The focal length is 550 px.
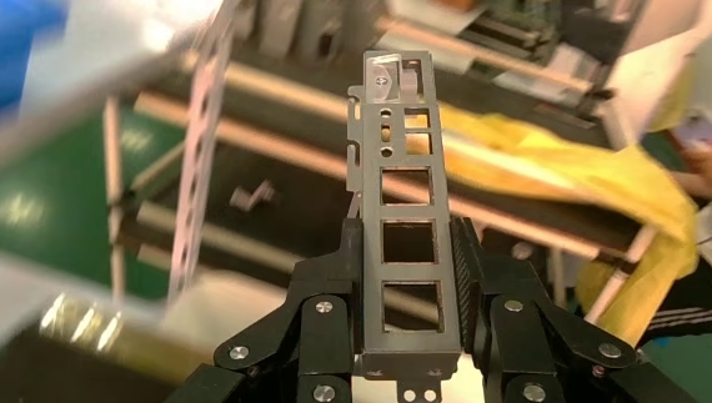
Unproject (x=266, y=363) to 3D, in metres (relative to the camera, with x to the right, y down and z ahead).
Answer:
(-0.017, 0.032, 0.106)

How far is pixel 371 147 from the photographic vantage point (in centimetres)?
18.7

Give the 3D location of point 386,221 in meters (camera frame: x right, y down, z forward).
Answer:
(0.010, 0.006, 0.168)

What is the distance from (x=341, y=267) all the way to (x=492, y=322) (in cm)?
4.2

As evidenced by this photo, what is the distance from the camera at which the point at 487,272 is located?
131 mm

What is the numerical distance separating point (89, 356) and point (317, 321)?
434mm

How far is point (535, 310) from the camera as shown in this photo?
0.116 m

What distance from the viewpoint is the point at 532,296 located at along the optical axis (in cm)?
12.1

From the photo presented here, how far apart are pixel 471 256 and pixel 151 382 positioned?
413 millimetres

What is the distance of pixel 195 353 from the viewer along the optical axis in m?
0.509

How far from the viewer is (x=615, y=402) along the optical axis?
9.6 centimetres

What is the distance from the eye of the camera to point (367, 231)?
165mm

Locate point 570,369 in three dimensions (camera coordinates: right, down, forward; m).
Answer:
(0.043, 0.034, 0.106)

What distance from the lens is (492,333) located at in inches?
4.35

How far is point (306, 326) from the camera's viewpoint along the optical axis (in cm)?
11.4
